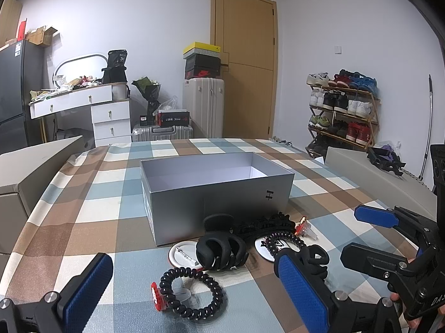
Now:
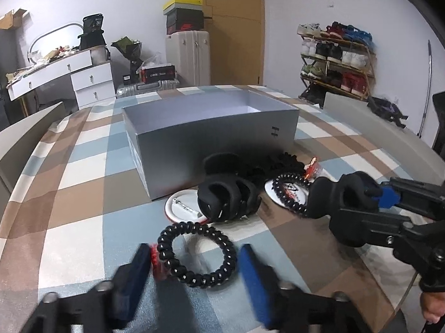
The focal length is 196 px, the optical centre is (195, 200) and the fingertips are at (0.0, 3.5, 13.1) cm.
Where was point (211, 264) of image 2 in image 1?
[201, 302]
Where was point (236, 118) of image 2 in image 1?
[237, 183]
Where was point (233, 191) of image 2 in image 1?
[225, 247]
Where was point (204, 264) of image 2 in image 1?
[196, 301]
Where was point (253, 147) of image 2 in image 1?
[249, 207]
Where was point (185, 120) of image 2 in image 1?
[194, 183]
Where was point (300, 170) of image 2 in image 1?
[290, 228]
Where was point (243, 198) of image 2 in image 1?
[233, 253]
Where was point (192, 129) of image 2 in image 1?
[198, 192]
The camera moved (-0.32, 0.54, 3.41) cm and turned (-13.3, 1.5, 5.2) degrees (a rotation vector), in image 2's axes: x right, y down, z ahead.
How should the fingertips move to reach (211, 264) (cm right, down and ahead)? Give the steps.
Match in image 1: (201, 302)
Lens distortion: too large to triangulate
Depth ≈ 12.5 cm
Right of the camera ≈ 1.1 cm
Down from the camera ≈ 4.3 cm
From the fingertips = (right, down, depth) - fingertips = (1.1, 4.3, 12.5) - (0.0, 3.5, 13.1) = (1.1, 0.8, -0.6) cm
Would the fingertips close on that exact spot? yes
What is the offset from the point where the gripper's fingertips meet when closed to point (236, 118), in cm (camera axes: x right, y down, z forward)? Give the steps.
Match in image 1: (237, 183)
Lens distortion: too large to triangulate
Depth ≈ 15.6 cm
Right of the camera ≈ 3.6 cm
Down from the camera ≈ -7.1 cm
From the fingertips = (right, down, depth) - fingertips = (3.6, -7.1, 15.6) - (0.0, 3.5, 13.1) = (3.6, -10.6, 2.5) cm
Would the fingertips close on that exact spot? no
